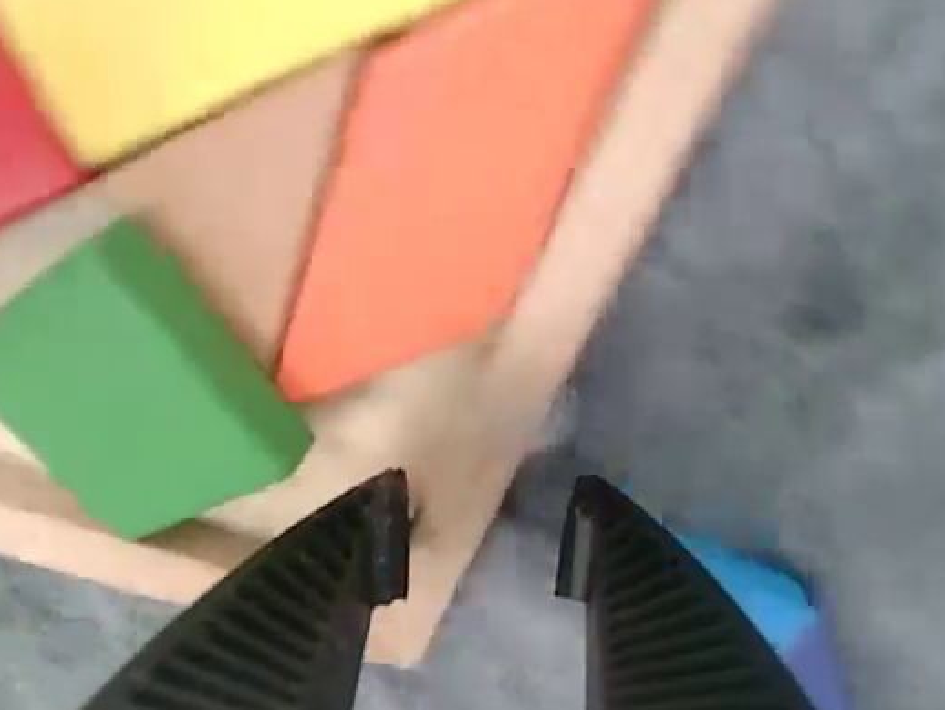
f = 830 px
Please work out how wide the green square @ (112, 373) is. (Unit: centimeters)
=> I'd estimate 3.2 cm.
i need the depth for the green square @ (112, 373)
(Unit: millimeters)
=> It's 107 mm away.
